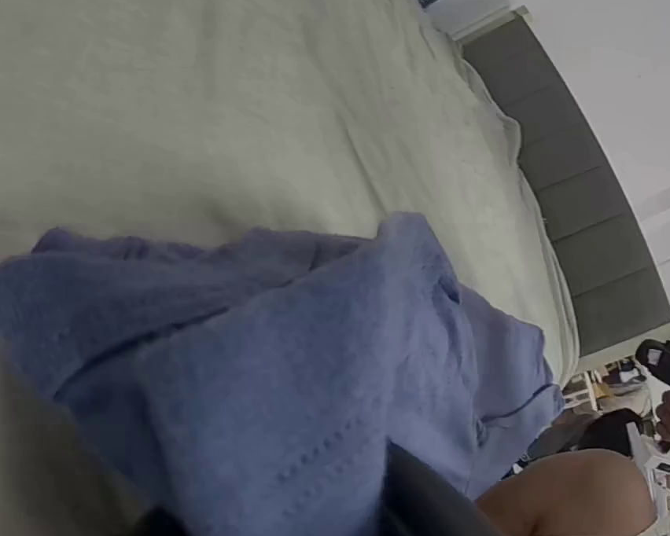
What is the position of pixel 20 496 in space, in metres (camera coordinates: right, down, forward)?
(-0.064, 0.049, 0.070)

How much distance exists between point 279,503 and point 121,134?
0.368 ft

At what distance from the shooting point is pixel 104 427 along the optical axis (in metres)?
0.079

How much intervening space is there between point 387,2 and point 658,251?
18.285ft

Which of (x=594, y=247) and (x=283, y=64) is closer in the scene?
(x=283, y=64)

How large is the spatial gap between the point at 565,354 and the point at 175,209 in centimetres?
106.9

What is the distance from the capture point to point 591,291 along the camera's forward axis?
1.082m

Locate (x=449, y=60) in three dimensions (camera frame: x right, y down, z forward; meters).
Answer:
(0.306, -0.542, 1.066)

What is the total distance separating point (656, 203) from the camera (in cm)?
426.3

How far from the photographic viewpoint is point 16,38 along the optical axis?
0.093 m

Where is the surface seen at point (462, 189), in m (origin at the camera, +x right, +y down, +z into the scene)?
(0.166, -0.100, 0.557)

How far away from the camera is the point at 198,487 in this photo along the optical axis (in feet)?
0.216

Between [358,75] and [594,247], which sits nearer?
[358,75]

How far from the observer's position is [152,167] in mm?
131

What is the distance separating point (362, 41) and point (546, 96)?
43.13 inches

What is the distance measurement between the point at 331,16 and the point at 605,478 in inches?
24.01

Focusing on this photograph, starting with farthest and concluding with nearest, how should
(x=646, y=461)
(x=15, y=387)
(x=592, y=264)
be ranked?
(x=592, y=264), (x=646, y=461), (x=15, y=387)

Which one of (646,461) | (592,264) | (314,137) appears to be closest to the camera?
(314,137)

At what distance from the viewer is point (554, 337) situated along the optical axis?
2.989ft

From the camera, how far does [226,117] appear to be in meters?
0.173

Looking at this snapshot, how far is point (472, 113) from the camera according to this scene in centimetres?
99.4

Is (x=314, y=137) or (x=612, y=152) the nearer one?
(x=314, y=137)

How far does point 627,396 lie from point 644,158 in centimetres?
266.4
